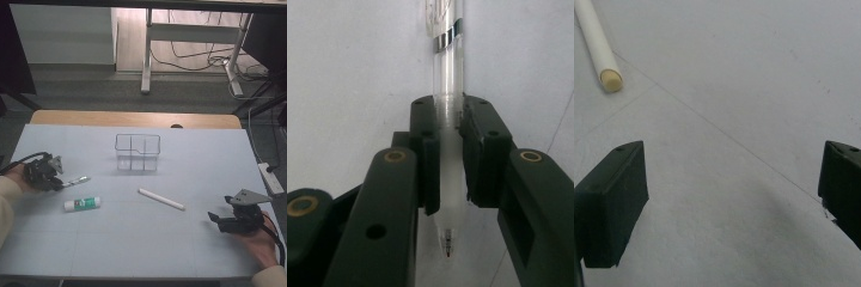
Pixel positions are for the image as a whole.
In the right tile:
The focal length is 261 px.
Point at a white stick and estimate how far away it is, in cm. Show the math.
Location: (597, 46)
Endpoints: (587, 48), (606, 41)
Span in pixels = √((606 - 587)² + (48 - 41)²) = 20 px
Physical span ≈ 1.3 cm
Depth = focal length × physical span / span in pixels = 261 × 1.3 / 20 = 17.0 cm
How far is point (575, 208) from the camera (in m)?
0.064
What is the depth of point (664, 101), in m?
0.153
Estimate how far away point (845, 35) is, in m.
0.199
